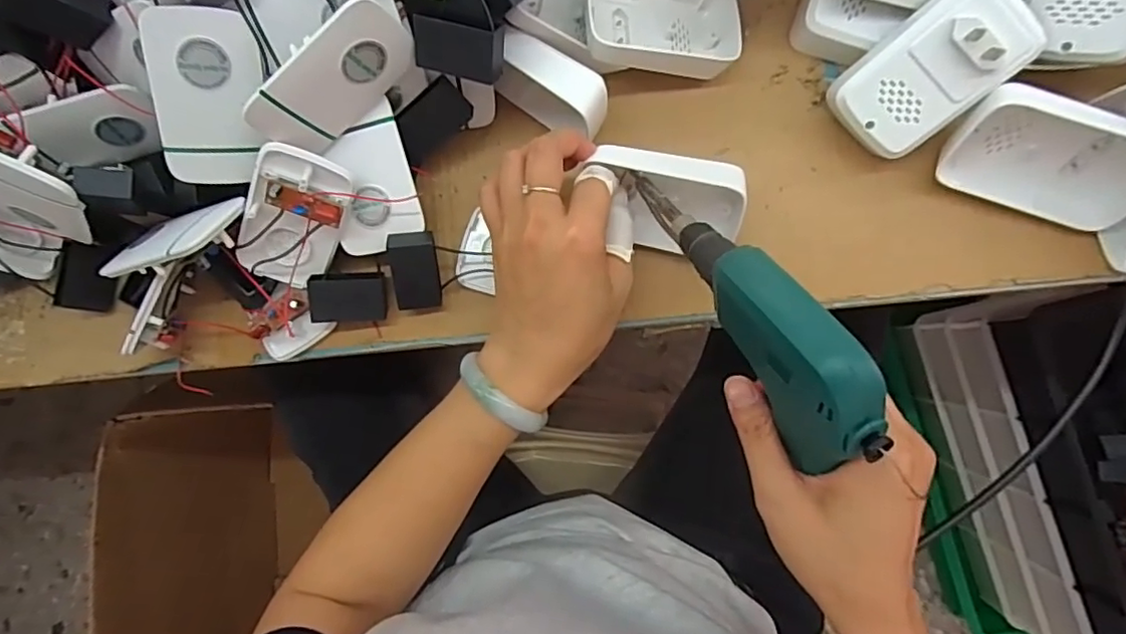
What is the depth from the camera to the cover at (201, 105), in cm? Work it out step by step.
Opposite edges: (191, 5), (227, 184)
Real size parallel to the image plane ≈ 10.4 cm
Size in the image = sqrt((227 - 191)^2 + (184 - 5)^2) = 183 px
Focal length ≈ 590 px
Distance = focal length * real size / size in the image = 590 * 10.4 / 183 = 33.5 cm
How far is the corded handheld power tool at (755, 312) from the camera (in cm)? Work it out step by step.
Opposite edges: (641, 175), (812, 474)
Real size parallel to the image plane ≈ 16.6 cm
Size in the image = sqrt((812 - 641)^2 + (474 - 175)^2) = 344 px
Distance = focal length * real size / size in the image = 590 * 16.6 / 344 = 28.5 cm
